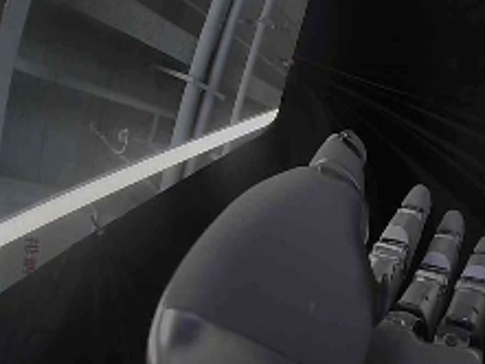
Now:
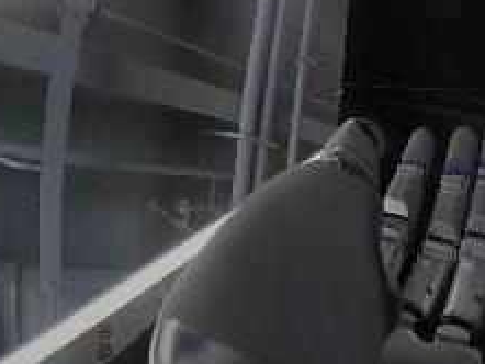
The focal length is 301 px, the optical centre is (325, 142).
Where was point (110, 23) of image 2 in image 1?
out of view
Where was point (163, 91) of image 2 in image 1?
[121, 16]
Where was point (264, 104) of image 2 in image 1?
[217, 53]
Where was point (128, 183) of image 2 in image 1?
[72, 100]
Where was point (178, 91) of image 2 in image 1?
[136, 20]
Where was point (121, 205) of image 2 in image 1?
[63, 121]
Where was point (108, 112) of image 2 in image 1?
[64, 25]
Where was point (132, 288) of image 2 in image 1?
[65, 205]
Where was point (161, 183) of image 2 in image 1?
[104, 107]
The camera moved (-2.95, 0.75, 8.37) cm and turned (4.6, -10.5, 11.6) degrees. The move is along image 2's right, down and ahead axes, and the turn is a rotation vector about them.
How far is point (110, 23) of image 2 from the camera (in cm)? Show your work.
Match in image 1: out of view, so can't triangulate
Estimated depth: about 175.9 cm
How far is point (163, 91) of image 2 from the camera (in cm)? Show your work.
Match in image 1: (121, 16)
Lens distortion: too large to triangulate
Estimated depth: about 184.6 cm
